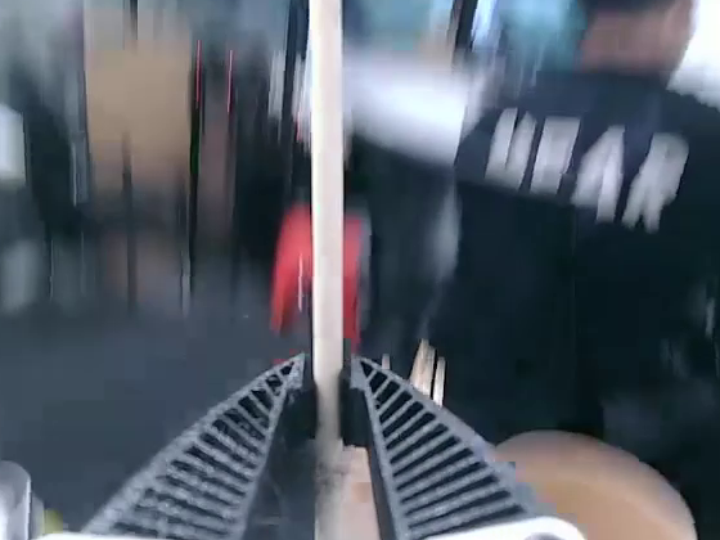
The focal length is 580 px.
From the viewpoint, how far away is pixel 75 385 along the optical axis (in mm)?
582

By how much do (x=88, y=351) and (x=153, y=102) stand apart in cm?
185.6

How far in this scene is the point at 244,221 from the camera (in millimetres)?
2333

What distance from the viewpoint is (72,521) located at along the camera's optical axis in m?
0.423

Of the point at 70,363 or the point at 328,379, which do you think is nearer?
the point at 328,379

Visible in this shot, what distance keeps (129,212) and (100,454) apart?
1732 mm

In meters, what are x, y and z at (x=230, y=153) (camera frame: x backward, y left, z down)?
(-2.306, 0.510, -0.459)

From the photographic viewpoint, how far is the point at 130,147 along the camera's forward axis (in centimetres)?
227.5

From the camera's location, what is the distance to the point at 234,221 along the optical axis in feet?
7.650

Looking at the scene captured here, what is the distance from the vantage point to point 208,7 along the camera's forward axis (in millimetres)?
2267

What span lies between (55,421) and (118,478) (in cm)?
10.6

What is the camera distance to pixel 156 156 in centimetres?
229.2

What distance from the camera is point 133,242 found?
2.027 m

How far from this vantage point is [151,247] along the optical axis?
2.089m

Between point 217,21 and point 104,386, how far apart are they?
79.79 inches

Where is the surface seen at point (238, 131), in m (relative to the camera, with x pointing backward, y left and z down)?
(-2.302, 0.478, -0.544)

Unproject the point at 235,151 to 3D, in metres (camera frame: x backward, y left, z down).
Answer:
(-2.306, 0.489, -0.469)

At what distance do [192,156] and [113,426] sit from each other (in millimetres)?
1899

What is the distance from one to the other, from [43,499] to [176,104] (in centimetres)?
207.4
